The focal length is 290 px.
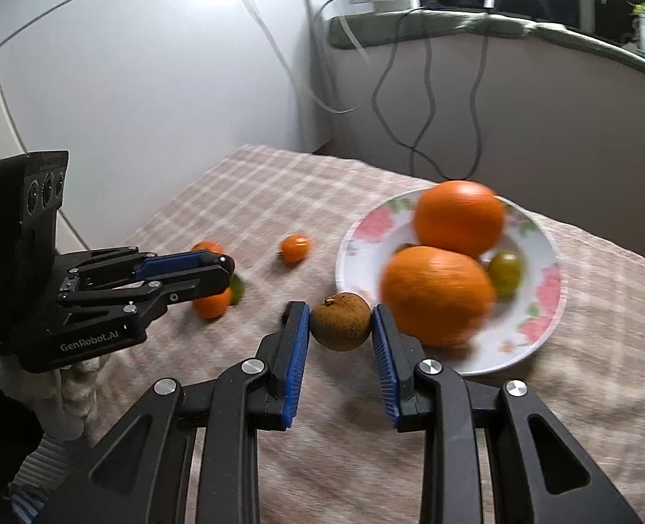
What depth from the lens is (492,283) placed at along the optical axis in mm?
187

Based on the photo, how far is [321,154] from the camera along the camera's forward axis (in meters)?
0.734

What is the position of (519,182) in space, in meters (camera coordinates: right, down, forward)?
(0.404, -0.156, 0.479)

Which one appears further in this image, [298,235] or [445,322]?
[298,235]

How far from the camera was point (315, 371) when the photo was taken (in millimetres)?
198

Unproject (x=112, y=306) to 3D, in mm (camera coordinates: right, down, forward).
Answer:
(-108, 25, 119)

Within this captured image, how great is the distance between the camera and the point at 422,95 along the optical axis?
1.556 ft

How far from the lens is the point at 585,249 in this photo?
0.200 m

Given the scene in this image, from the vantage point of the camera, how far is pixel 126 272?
0.175m

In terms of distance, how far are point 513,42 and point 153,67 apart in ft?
1.932

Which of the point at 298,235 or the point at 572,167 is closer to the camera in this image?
the point at 298,235

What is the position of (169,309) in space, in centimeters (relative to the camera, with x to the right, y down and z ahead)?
(-15.5, 5.1, 26.3)

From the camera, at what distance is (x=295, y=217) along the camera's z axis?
32.1cm

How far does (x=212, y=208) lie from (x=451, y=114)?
0.462 meters

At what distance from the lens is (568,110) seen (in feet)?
1.017

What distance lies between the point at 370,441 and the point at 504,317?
0.125m

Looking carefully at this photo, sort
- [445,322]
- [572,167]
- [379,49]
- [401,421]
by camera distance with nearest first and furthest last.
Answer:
[401,421] → [445,322] → [572,167] → [379,49]

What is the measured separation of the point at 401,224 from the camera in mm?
251

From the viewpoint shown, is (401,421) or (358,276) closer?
(401,421)

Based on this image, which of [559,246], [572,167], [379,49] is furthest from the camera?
[379,49]

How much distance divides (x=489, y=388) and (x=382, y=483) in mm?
116

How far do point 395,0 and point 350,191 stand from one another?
44.5 centimetres

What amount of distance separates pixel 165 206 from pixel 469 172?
596 mm
